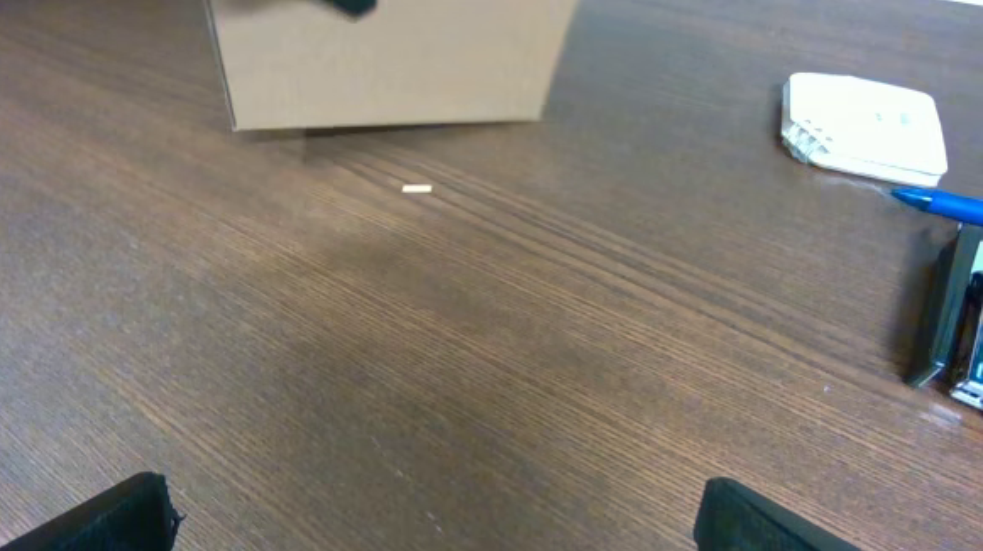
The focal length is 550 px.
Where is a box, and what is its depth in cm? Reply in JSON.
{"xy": [444, 58], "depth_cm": 31.4}
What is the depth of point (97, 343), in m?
0.264
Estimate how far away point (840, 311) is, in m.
0.255
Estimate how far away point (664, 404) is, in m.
0.230
